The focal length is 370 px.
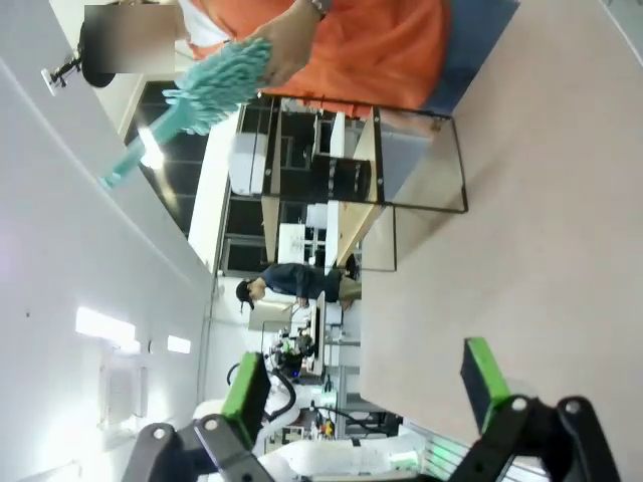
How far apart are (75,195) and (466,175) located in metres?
2.663

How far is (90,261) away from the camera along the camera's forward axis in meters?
2.547

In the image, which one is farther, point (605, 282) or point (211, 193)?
point (211, 193)

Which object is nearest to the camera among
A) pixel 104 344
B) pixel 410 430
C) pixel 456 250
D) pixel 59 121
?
pixel 456 250

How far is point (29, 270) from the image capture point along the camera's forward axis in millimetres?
1762

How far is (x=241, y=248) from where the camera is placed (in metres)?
6.702

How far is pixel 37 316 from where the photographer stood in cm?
182.6

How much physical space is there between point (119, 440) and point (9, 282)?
2.000 metres

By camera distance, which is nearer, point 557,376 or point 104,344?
point 557,376

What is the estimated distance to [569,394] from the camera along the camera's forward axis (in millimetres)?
291

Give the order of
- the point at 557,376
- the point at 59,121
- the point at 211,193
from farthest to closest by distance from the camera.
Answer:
the point at 211,193 > the point at 59,121 > the point at 557,376

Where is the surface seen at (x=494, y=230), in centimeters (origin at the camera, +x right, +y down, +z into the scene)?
(26.3, -3.1, 49.1)

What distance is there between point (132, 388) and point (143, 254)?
4.638 feet

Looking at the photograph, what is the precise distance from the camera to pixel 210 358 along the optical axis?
6.223 m

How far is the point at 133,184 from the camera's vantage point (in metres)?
3.286

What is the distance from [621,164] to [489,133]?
0.918 feet

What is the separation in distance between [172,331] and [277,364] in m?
3.863

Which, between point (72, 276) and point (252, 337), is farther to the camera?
point (252, 337)

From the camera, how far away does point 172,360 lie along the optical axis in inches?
178.31

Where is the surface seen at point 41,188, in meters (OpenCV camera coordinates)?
(-1.746, -0.406, 1.864)

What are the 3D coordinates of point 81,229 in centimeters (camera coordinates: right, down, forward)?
(-176.5, -16.9, 239.6)

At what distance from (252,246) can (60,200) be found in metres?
4.691

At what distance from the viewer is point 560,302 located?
1.092 feet
